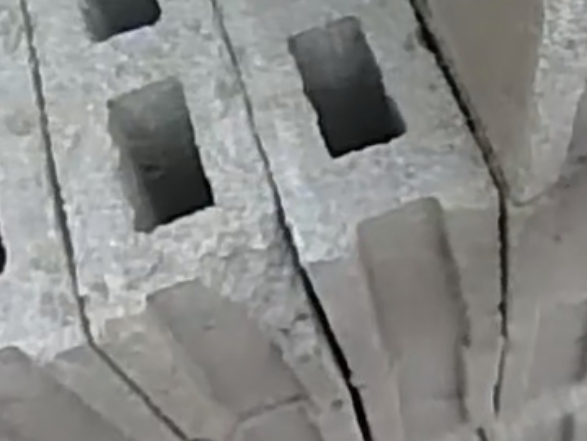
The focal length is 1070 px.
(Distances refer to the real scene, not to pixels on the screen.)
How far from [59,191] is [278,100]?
113 mm

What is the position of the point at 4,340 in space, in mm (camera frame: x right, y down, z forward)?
(-126, 51, 498)

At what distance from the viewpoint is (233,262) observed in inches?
20.74

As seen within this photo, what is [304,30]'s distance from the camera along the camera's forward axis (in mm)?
563

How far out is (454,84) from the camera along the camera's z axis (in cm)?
53.0

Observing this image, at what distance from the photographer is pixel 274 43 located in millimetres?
558

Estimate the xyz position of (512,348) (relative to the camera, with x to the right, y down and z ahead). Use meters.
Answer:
(0.145, 0.084, 0.710)

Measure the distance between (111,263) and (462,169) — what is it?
168 millimetres

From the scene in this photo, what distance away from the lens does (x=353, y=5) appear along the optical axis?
563 mm

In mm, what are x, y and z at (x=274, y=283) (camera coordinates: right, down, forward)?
(-8, 30, 544)

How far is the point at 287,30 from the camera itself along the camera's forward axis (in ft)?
1.844

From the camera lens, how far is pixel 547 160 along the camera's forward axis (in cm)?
45.9

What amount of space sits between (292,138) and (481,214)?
0.326ft

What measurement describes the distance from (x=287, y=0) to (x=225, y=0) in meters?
0.033

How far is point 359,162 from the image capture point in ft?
1.685

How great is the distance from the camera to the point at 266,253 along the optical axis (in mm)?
531
